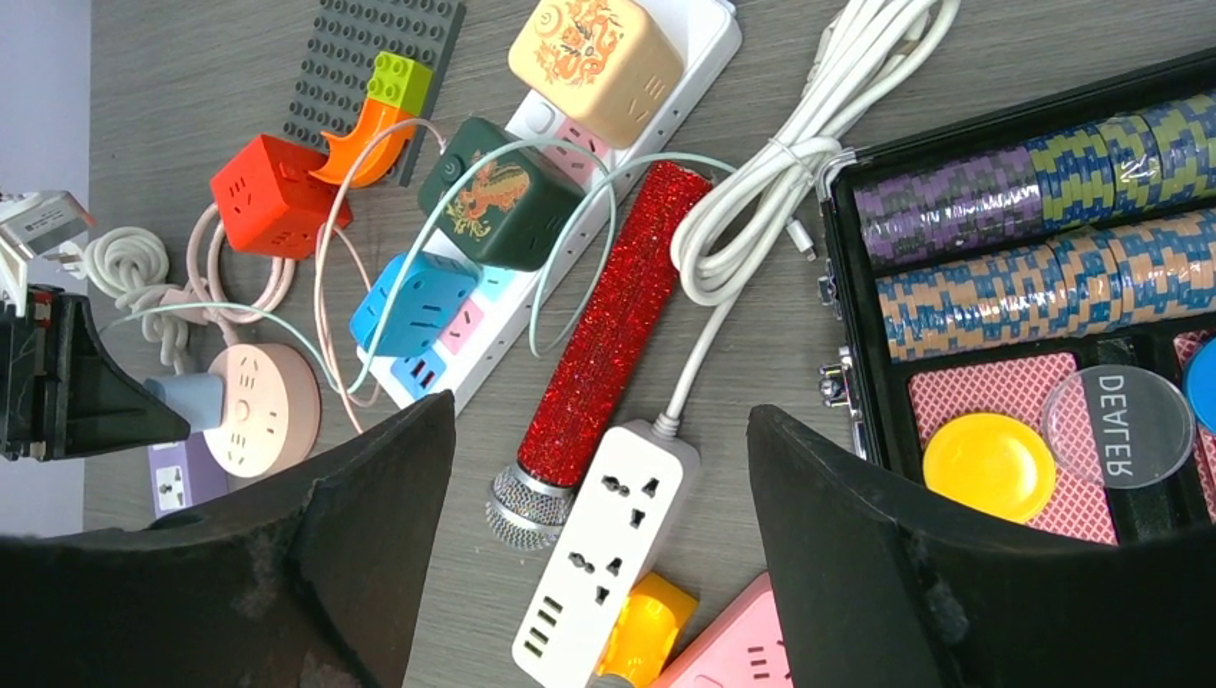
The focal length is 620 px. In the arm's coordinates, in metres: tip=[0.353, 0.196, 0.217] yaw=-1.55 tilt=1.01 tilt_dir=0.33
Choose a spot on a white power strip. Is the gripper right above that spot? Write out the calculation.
White power strip: at (644, 466)
Where the gripper would land: (768, 397)
Gap right in the image: about -0.060 m
Gap up in the image: about -0.038 m
Image right, in the arm's axes = (cos(yaw), sin(yaw)) = (cos(-1.55), sin(-1.55)) = (0.021, -1.000)
Image up, in the arm's axes = (-sin(yaw), cos(yaw)) = (1.000, 0.021)
Move = gap right * image right + gap up * image up = -0.060 * (0.021, -1.000) + (-0.038) * (1.000, 0.021) = (-0.039, 0.059) m
Goal = tip + move = (0.353, 0.196) + (-0.039, 0.059) = (0.314, 0.255) m
Distance to move = sqrt((-0.039)^2 + 0.059^2) = 0.071 m
Lined up (within 0.02 m)? 0.071 >= 0.02, so no
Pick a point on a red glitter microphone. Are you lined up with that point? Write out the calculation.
Red glitter microphone: at (534, 486)
Where the gripper would land: (768, 397)
Gap right in the image: about -0.120 m
Gap up in the image: about -0.051 m
Image right, in the arm's axes = (cos(yaw), sin(yaw)) = (cos(-1.55), sin(-1.55)) = (0.021, -1.000)
Image up, in the arm's axes = (-sin(yaw), cos(yaw)) = (1.000, 0.021)
Move = gap right * image right + gap up * image up = -0.120 * (0.021, -1.000) + (-0.051) * (1.000, 0.021) = (-0.054, 0.119) m
Goal = tip + move = (0.353, 0.196) + (-0.054, 0.119) = (0.299, 0.315) m
Distance to move = sqrt((-0.054)^2 + 0.119^2) = 0.131 m
Lined up (within 0.02 m)? 0.131 >= 0.02, so no
